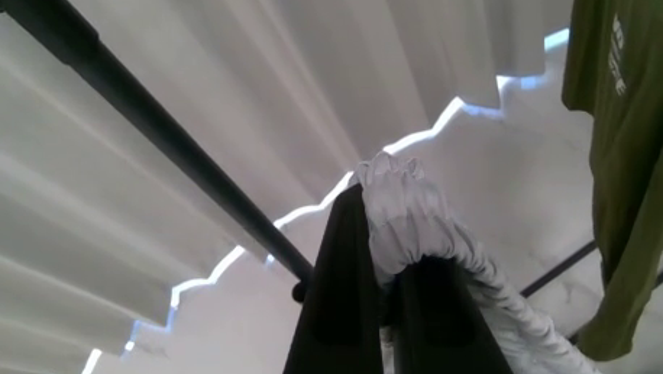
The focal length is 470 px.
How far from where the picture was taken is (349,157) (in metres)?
1.379

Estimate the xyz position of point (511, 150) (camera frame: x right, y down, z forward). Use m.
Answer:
(0.519, -0.105, 1.351)

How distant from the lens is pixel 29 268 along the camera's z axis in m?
1.107

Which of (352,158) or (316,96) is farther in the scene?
(352,158)

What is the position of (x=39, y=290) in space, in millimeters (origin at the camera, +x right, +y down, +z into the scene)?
(-751, 267, 1188)

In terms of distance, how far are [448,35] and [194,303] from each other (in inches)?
43.19

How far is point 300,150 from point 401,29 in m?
0.412

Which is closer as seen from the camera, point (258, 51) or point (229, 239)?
point (258, 51)

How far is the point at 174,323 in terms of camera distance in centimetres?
147.1

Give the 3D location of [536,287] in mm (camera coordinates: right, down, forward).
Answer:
(499, 245, 1122)

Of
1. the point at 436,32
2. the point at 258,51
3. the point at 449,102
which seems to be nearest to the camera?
the point at 258,51

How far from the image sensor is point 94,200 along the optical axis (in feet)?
3.667

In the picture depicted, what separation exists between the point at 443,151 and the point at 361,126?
28.6 centimetres

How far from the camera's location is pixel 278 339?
4.280 feet

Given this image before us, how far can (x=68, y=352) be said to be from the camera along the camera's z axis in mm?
1407

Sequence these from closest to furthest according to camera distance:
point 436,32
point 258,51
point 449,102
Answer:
point 258,51 → point 436,32 → point 449,102

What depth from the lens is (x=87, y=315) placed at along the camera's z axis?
4.363 ft

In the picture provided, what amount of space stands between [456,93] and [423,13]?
0.337 meters

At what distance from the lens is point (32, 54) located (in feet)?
2.744

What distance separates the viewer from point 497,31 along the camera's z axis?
1299mm

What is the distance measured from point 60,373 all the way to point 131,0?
1197 millimetres

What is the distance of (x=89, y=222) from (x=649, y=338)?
4.329 feet
